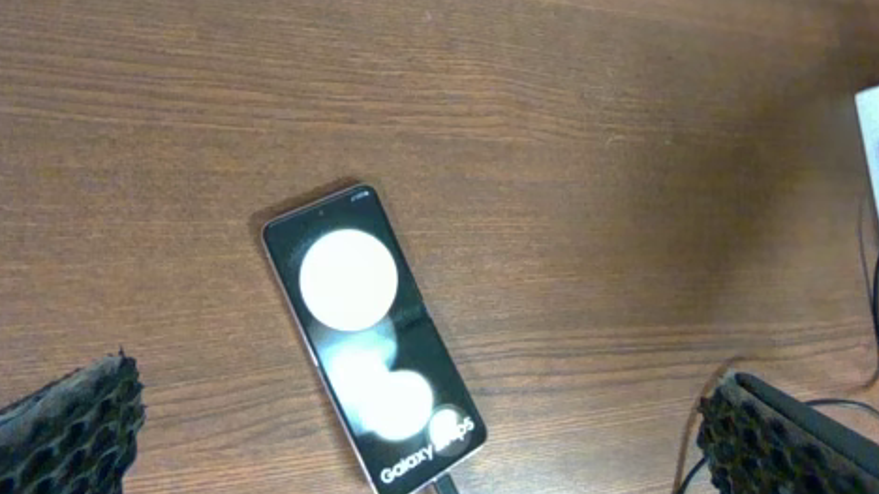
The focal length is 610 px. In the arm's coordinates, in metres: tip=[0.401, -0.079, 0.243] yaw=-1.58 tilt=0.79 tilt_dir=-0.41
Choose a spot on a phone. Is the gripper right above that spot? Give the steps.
Phone: at (378, 350)
Going straight down, the gripper lands at: (258, 362)
Offset right in the picture ≈ 0.064 m
Offset up in the picture ≈ 0.007 m
Picture right, in the arm's axes = (cos(yaw), sin(yaw)) = (cos(-1.58), sin(-1.58)) = (-0.009, -1.000)
Picture up, in the arm's axes = (-sin(yaw), cos(yaw)) = (1.000, -0.009)
Move = offset right * picture right + offset up * picture up = 0.064 * (-0.009, -1.000) + 0.007 * (1.000, -0.009) = (0.006, -0.064) m
Goal = tip + move = (0.401, -0.079) + (0.006, -0.064) = (0.407, -0.143) m
Distance to move = sqrt(0.006^2 + (-0.064)^2) = 0.064 m
Lined up (within 0.02 m)? 0.064 >= 0.02, so no
